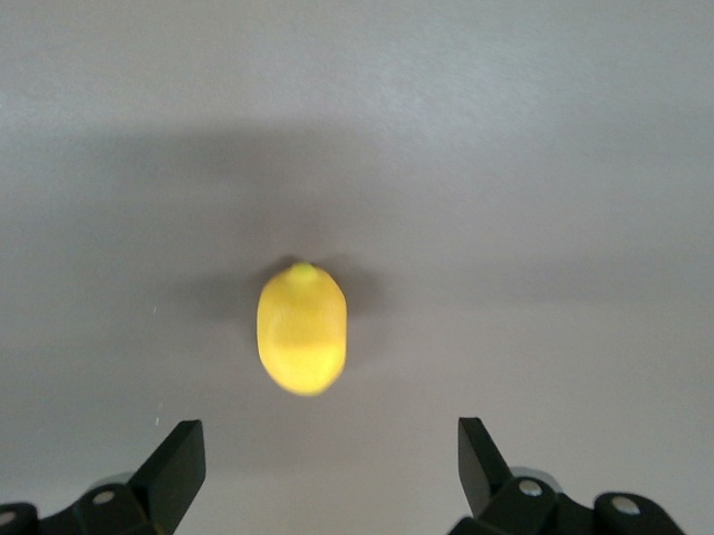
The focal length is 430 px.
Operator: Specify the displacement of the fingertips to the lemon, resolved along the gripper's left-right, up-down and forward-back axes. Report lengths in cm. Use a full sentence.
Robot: Seen from the gripper's frame, the fingertips reach the lemon by moving 2.4 cm left, 1.3 cm up and 10.0 cm forward.
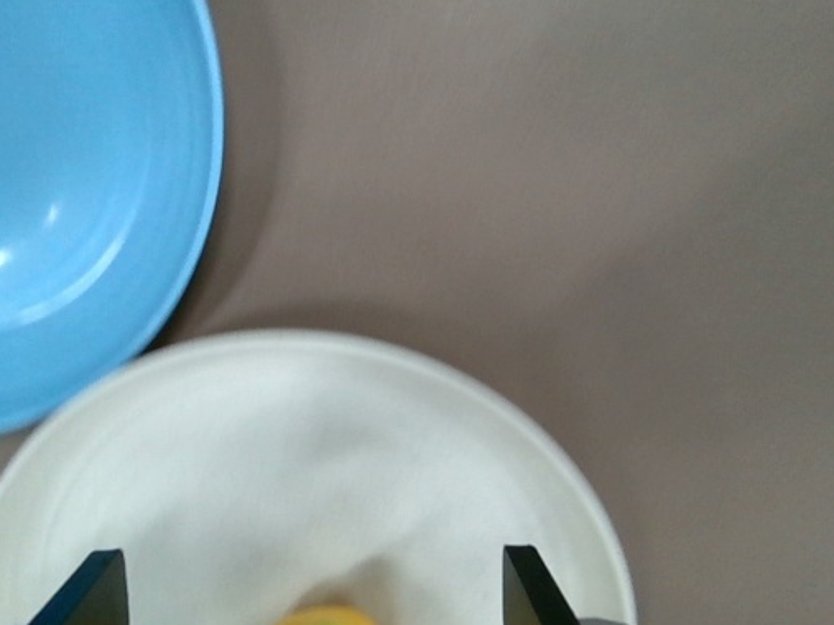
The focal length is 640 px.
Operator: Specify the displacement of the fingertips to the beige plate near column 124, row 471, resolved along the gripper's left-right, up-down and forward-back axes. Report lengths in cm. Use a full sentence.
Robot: Seen from the gripper's frame, the fingertips reach the beige plate by moving 7.1 cm left, 0.2 cm up and 6.0 cm forward.
